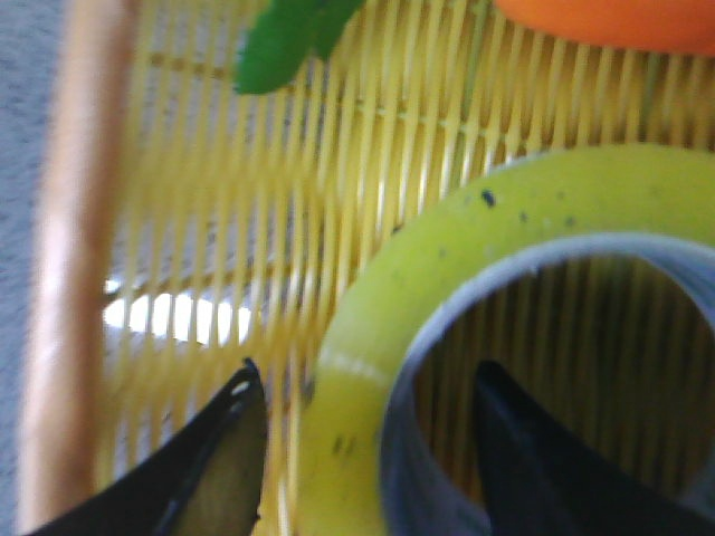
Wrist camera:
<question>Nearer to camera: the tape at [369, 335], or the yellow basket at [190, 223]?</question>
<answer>The tape.</answer>
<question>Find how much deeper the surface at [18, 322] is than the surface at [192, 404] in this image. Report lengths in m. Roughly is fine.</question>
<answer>0.05 metres.</answer>
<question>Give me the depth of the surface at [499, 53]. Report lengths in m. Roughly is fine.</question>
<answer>0.15 metres.</answer>
